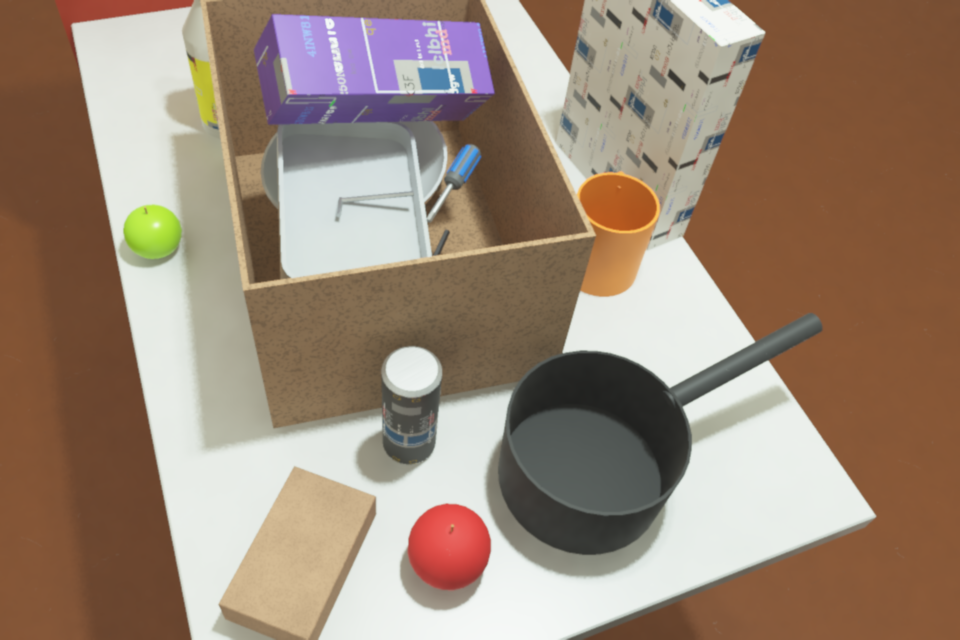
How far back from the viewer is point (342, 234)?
2.701 feet

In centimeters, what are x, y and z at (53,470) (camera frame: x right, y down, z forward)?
(-73.1, 25.8, 146.7)

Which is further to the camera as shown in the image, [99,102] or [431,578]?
[99,102]

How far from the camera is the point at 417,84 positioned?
32.56 inches

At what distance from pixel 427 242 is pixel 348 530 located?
0.273 meters

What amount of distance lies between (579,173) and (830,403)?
880mm

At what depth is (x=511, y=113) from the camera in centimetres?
90.3

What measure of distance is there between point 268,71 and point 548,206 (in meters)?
0.293

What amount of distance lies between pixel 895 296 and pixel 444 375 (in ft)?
4.553

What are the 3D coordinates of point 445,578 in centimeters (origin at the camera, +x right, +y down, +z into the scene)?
(-2.9, 21.9, 72.7)

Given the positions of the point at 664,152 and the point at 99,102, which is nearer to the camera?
the point at 664,152

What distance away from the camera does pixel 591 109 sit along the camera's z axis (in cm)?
103.7

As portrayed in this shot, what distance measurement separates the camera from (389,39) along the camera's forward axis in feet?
2.696

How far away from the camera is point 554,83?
1217 mm

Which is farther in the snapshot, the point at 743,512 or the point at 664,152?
the point at 664,152

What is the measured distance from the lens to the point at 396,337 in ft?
2.574

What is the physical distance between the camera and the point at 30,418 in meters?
1.522

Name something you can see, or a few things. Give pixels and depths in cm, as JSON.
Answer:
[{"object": "tray", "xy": [348, 172], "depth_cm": 86.8}, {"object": "box", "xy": [656, 95], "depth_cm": 91.8}]
